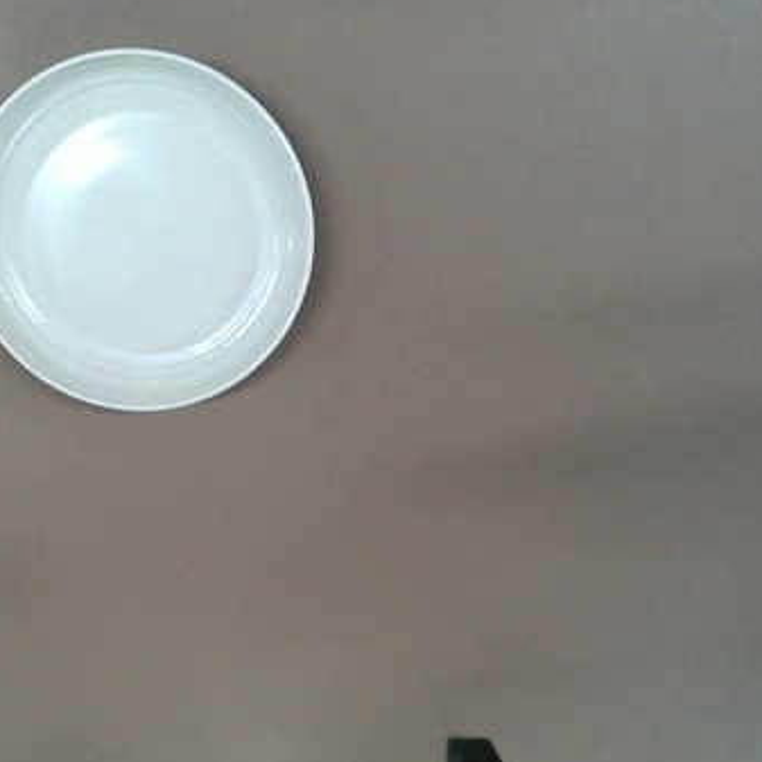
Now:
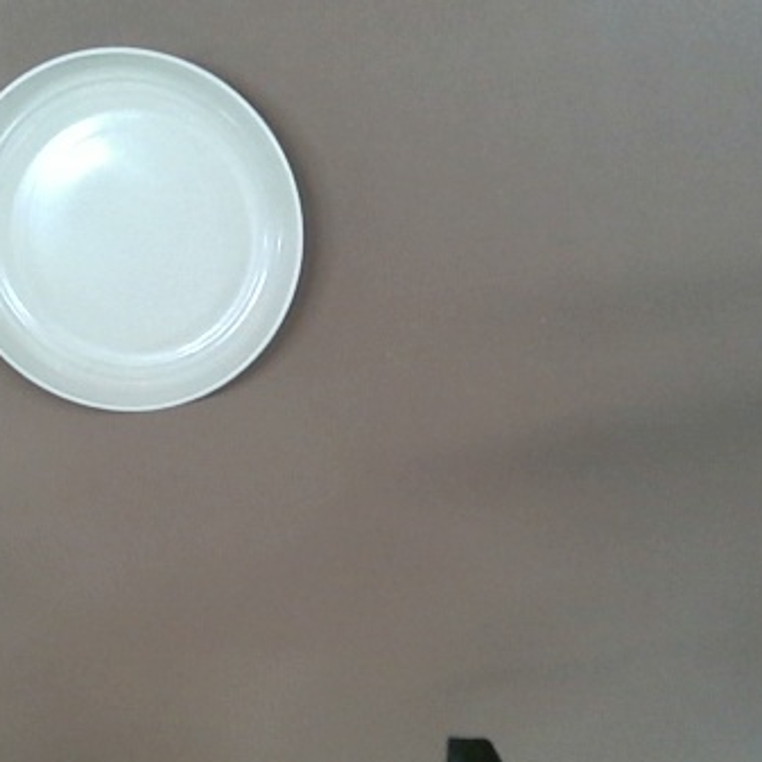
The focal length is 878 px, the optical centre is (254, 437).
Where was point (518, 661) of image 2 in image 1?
[524, 663]
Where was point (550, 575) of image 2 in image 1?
[556, 578]
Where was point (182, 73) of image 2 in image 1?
[195, 75]
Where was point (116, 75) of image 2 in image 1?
[129, 76]
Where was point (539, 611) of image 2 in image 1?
[545, 614]
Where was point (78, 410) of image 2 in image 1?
[87, 409]
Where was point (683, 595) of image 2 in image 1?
[689, 599]
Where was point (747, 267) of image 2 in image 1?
[755, 273]
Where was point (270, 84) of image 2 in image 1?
[282, 87]
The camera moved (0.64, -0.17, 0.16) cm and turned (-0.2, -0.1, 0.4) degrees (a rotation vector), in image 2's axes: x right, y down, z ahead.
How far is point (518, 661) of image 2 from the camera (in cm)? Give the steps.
In image 1: (524, 663)
Lens distortion: small
With the camera's turn undone = (524, 663) rotated by (0.2, 0.1, -0.4) degrees = (527, 658)
Disparity in x = 527 - 518 = 9 px, too small to triangulate
Depth ≈ 59.2 cm
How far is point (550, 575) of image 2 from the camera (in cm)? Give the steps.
In image 1: (556, 578)
Lens distortion: small
With the camera's turn undone = (556, 578) rotated by (0.2, 0.1, -0.4) degrees = (559, 573)
Disparity in x = 559 - 550 = 9 px, too small to triangulate
Depth ≈ 57.1 cm
